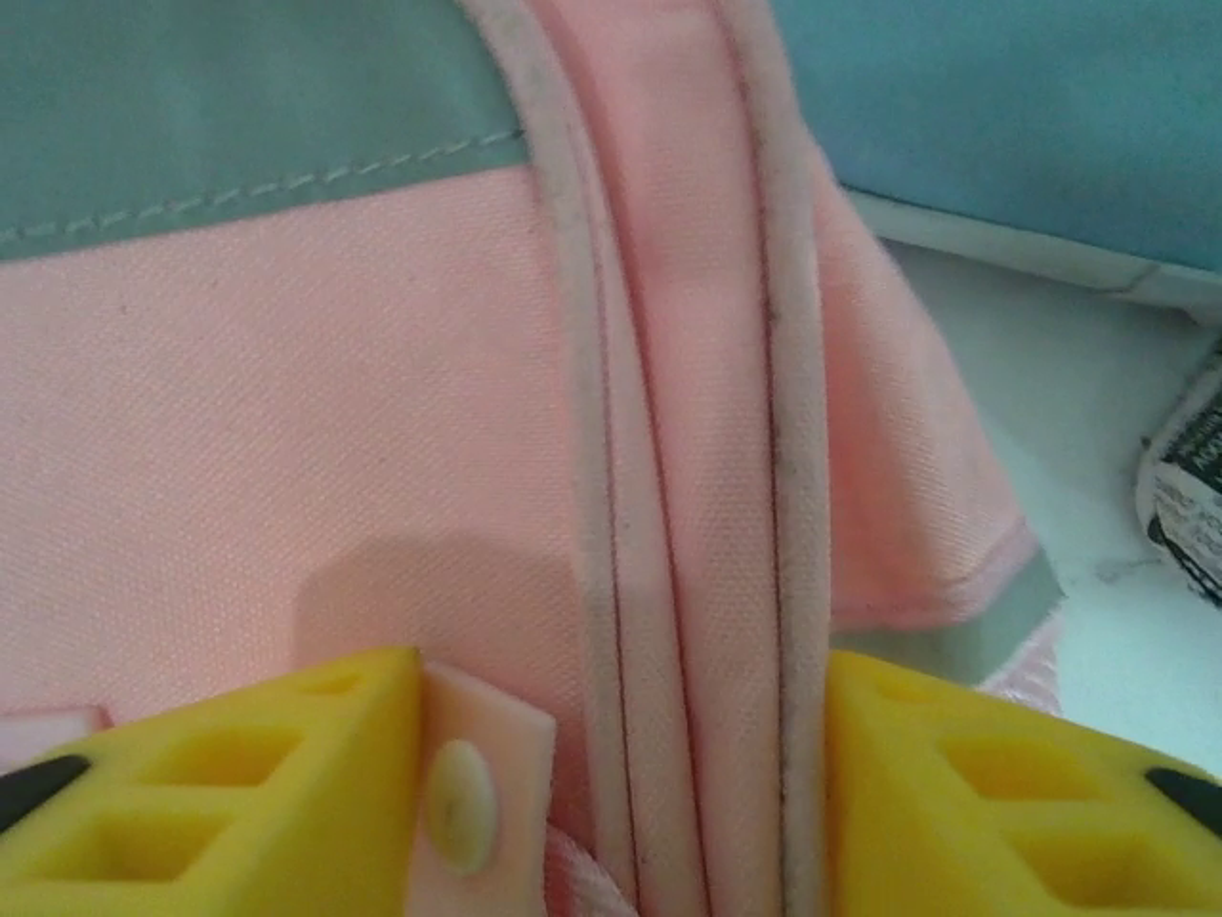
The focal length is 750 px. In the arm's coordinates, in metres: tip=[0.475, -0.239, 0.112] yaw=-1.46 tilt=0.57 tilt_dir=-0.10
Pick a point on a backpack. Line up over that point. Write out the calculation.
Backpack: at (697, 574)
Where the gripper would land: (615, 688)
Offset right in the picture ≈ 0.007 m
Offset up in the picture ≈ 0.016 m
Picture right, in the arm's axes = (cos(yaw), sin(yaw)) = (cos(-1.46), sin(-1.46)) = (0.111, -0.994)
Picture up, in the arm's axes = (-sin(yaw), cos(yaw)) = (0.994, 0.111)
Move = offset right × picture right + offset up × picture up = 0.007 × (0.111, -0.994) + 0.016 × (0.994, 0.111) = (0.017, -0.005) m
Goal = tip + move = (0.475, -0.239) + (0.017, -0.005) = (0.492, -0.244) m
Length of the move = √(0.017² + (-0.005)²) = 0.018 m
Lined up already (within 0.02 m)? 0.018 < 0.02, so yes
